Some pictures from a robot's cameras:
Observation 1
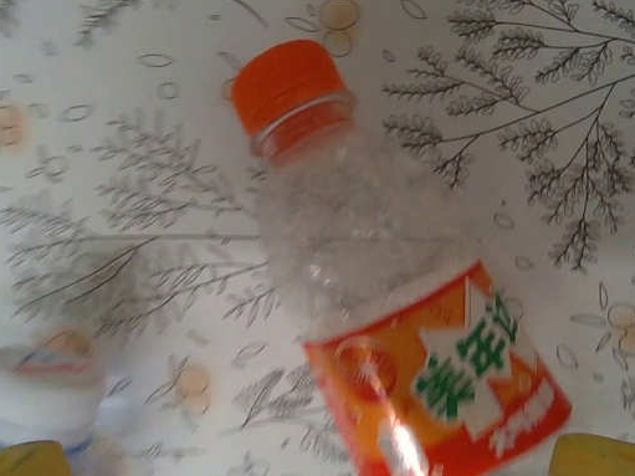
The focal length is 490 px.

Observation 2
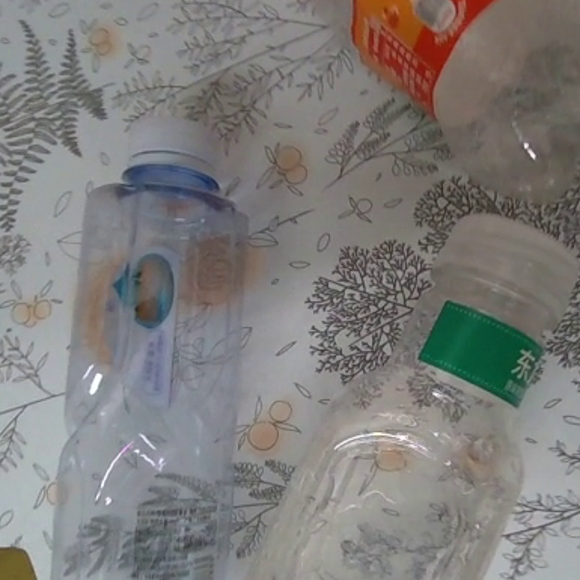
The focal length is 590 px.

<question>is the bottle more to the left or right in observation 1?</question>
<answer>right</answer>
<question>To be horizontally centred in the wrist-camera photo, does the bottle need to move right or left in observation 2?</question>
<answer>right</answer>
